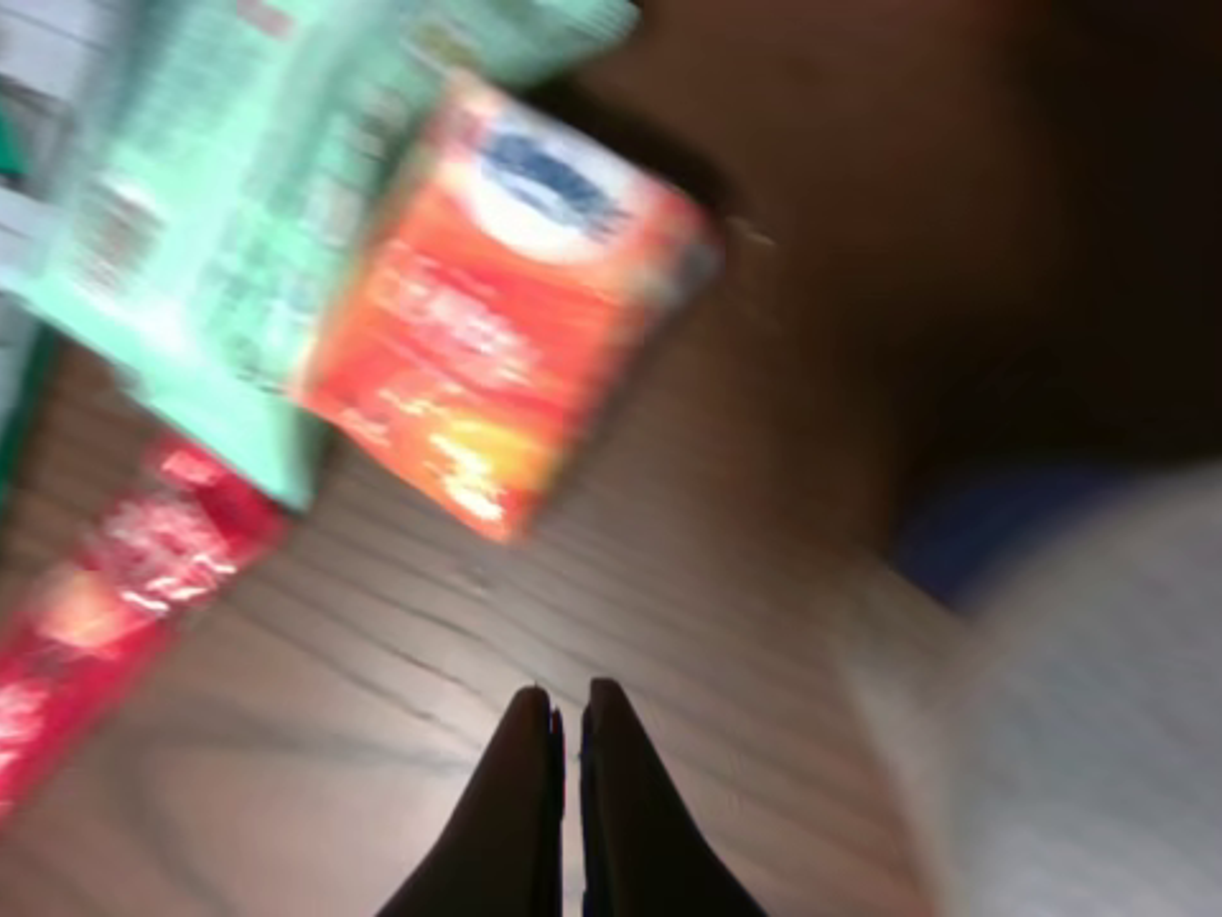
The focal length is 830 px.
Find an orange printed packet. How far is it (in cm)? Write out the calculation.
Pixel: (543, 250)
Edge pixels: (403, 477), (598, 146)
Size in the image = √((598 - 403)² + (477 - 146)²) = 384 px
True size ≈ 7.2 cm
Distance from the camera = focal length × true size / size in the image = 830 × 7.2 / 384 = 15.6 cm
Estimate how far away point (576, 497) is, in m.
0.18
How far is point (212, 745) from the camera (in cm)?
20.0
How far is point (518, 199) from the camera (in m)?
0.15
